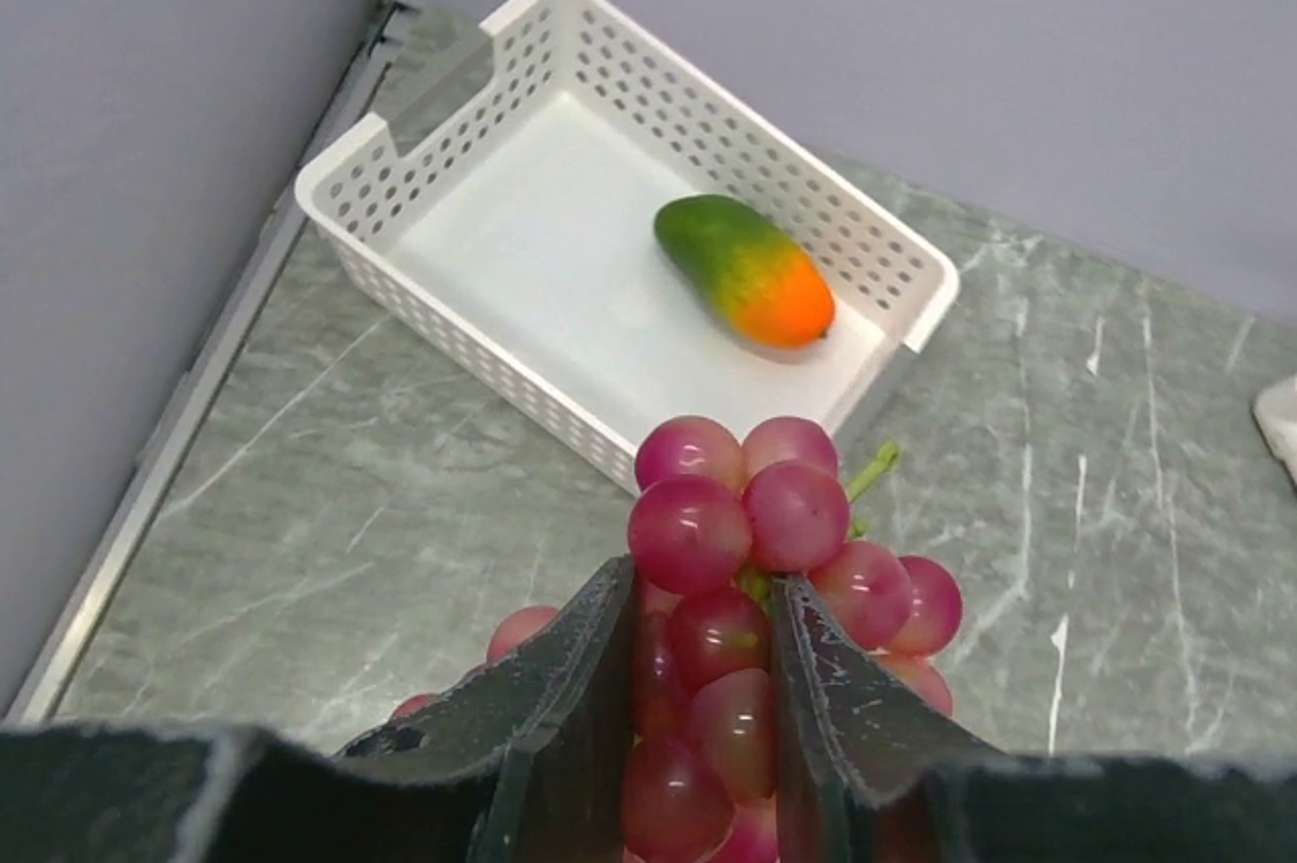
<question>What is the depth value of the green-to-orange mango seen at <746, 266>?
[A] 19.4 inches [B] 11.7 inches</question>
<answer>[A] 19.4 inches</answer>
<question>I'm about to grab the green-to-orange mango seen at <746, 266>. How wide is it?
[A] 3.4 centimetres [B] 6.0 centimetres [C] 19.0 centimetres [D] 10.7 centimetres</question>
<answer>[B] 6.0 centimetres</answer>
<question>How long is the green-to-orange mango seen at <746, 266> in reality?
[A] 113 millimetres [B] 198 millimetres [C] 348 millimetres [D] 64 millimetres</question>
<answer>[A] 113 millimetres</answer>
